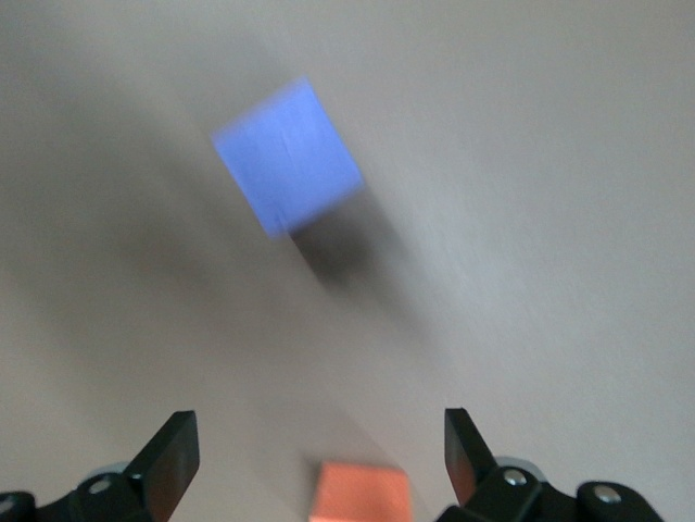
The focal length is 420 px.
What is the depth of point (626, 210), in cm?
27.2
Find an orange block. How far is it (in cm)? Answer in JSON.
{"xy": [353, 494], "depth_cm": 26.9}
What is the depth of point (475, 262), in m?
0.28
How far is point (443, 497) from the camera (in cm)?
30.2
